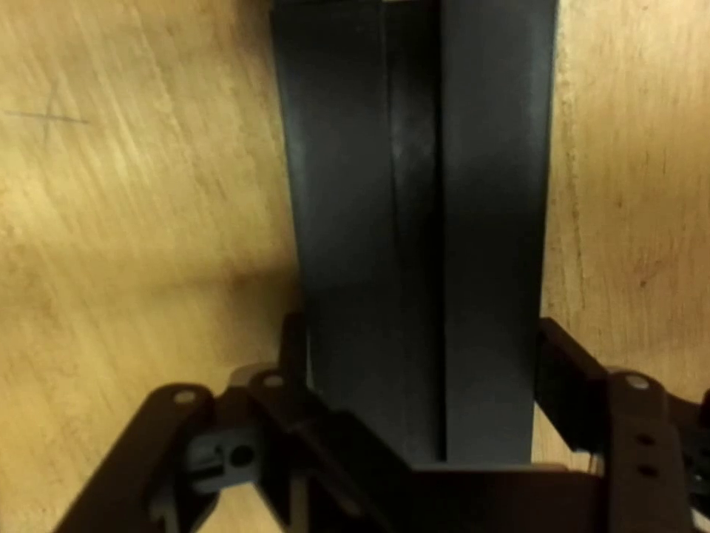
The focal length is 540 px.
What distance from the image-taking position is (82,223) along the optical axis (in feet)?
0.479

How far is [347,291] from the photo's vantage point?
0.149 metres

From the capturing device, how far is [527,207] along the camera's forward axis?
143 mm

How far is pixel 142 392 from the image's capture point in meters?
0.168

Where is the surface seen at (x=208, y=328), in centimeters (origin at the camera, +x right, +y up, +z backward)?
(-4.5, -1.9, -16.3)

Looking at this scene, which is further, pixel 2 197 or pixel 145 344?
pixel 145 344

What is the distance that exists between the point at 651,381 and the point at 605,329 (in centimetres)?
5.6

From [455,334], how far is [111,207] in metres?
0.102

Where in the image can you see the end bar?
(339, 186)

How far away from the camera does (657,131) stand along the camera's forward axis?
0.158 metres

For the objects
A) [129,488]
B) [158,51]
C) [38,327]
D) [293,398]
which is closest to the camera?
[129,488]

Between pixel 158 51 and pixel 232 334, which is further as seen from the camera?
pixel 232 334

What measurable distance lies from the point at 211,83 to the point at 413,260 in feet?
0.233

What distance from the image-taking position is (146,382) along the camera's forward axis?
0.167m

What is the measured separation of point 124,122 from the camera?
0.452 ft

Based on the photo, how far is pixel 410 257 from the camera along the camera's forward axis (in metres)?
0.152

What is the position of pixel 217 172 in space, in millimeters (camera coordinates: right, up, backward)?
(-38, 25, -146)
